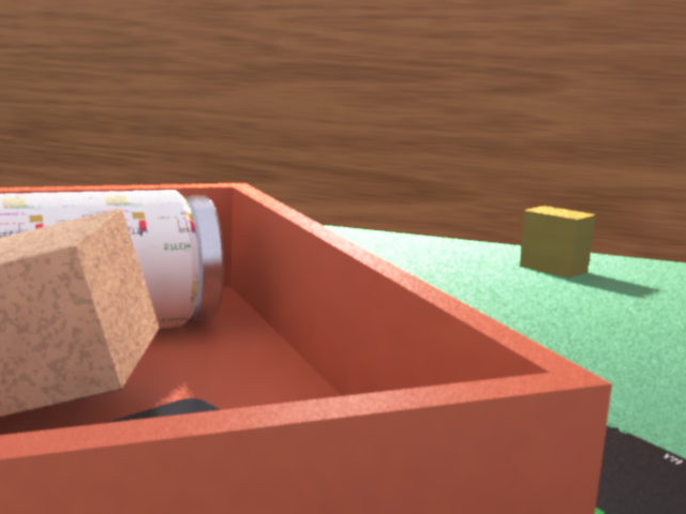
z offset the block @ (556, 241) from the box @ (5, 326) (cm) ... 35.3
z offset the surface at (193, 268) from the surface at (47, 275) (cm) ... 13.9
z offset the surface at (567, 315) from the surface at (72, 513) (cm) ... 38.4
